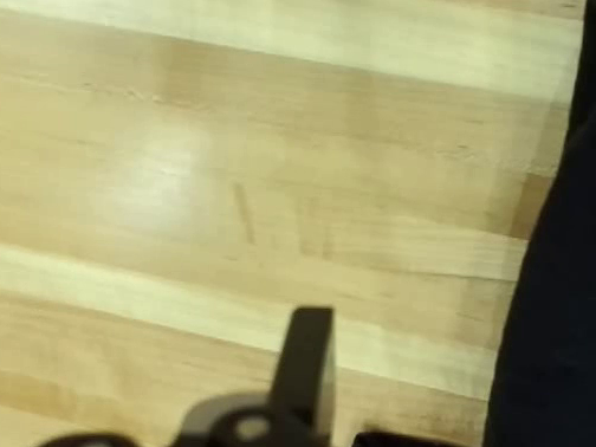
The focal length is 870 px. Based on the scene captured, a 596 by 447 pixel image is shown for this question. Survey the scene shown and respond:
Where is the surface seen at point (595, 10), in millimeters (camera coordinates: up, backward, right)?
(59, -234, 82)

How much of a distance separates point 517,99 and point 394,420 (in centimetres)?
15.7

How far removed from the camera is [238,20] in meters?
0.284

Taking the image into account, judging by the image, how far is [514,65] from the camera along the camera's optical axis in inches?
10.11

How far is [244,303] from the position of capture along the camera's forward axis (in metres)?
0.353

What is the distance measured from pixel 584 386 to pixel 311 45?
142mm

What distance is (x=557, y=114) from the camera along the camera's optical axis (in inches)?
10.24

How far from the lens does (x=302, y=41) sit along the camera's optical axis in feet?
0.918

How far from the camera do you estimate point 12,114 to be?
0.341 m

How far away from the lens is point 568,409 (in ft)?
0.924

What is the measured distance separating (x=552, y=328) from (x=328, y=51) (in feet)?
0.374

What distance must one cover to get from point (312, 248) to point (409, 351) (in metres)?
0.057

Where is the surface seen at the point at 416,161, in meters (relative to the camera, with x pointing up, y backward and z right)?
(0.021, -0.288, 0.040)

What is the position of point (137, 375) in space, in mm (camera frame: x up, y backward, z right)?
(-69, -403, -71)

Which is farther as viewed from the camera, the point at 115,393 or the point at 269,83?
the point at 115,393

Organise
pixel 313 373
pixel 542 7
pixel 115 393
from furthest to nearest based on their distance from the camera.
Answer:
pixel 115 393, pixel 542 7, pixel 313 373

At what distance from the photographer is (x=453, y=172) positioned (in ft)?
0.935

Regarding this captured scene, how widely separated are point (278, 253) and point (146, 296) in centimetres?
7.0

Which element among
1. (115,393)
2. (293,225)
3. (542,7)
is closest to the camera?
(542,7)

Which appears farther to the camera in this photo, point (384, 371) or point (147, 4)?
point (384, 371)

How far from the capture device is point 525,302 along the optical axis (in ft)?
0.888

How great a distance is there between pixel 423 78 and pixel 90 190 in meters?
0.146
